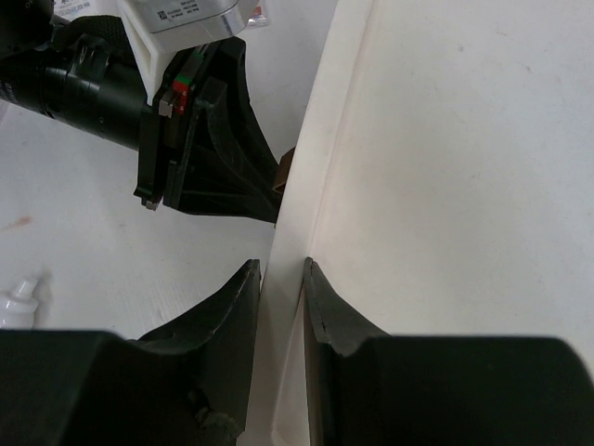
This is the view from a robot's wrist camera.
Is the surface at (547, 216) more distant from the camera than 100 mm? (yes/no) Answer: yes
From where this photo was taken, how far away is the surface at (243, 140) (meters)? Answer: approx. 0.240 m
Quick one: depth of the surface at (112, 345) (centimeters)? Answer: approx. 3.8 cm
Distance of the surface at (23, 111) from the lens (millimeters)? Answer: approx. 397 mm
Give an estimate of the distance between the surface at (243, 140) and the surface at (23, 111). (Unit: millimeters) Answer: approx. 319 mm
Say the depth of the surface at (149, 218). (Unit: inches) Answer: approx. 15.3 in
